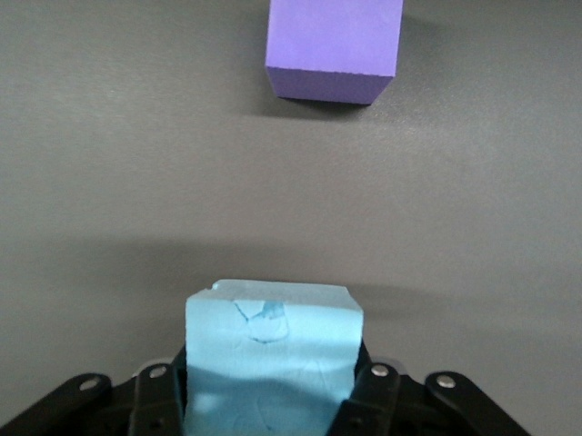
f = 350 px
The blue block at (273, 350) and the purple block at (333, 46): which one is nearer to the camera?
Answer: The blue block
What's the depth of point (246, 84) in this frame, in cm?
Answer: 22.3 centimetres
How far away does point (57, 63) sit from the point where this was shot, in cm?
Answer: 22.6 centimetres
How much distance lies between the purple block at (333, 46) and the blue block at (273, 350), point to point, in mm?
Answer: 136 millimetres
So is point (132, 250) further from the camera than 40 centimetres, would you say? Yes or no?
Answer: No
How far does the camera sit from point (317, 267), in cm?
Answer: 23.3 centimetres
